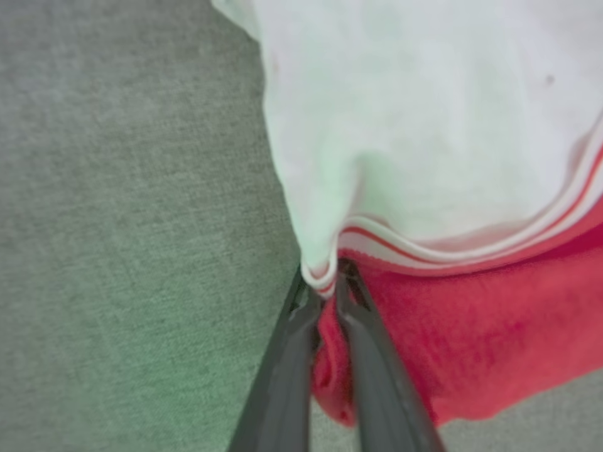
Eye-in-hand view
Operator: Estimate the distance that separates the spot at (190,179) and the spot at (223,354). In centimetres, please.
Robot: 6.0
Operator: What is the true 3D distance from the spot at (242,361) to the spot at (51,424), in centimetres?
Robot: 7.9
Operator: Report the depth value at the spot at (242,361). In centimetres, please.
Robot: 10.9
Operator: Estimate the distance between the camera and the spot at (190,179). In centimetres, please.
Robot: 9.7
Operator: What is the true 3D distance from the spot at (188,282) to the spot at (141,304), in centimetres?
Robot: 1.8
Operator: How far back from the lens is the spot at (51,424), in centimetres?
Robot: 12.0
